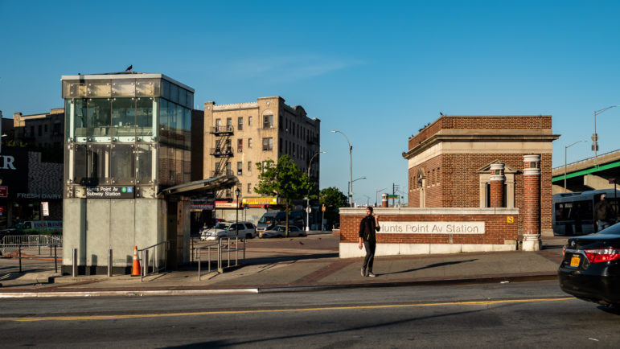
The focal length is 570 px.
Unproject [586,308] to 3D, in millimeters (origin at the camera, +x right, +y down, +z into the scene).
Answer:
(4739, 2294, 9820)

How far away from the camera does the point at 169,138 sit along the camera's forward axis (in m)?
19.5

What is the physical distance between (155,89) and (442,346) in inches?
551

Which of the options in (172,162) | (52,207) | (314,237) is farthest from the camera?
(52,207)

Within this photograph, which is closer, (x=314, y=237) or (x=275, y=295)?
(x=275, y=295)

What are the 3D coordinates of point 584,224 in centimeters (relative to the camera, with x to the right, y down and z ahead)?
(1972, 361, 4122)

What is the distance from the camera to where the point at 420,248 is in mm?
21484

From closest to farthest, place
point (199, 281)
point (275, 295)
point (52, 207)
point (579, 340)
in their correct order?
point (579, 340) → point (275, 295) → point (199, 281) → point (52, 207)

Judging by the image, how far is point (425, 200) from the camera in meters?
41.0

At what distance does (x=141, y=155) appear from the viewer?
62.0 feet

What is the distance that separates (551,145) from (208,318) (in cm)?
3036

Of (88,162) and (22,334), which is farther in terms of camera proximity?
(88,162)

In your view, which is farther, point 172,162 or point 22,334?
point 172,162

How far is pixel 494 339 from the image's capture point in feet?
25.7

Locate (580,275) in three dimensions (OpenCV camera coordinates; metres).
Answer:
(4.08, 1.52, 8.63)

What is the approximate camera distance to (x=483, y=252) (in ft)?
69.2

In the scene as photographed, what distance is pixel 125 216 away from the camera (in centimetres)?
1889

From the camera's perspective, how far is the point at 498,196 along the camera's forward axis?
24906 mm

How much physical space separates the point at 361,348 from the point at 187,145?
14613 millimetres

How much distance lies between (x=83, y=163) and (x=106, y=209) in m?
1.72

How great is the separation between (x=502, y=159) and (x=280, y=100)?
156 feet

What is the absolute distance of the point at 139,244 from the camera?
741 inches

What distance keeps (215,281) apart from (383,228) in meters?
7.51
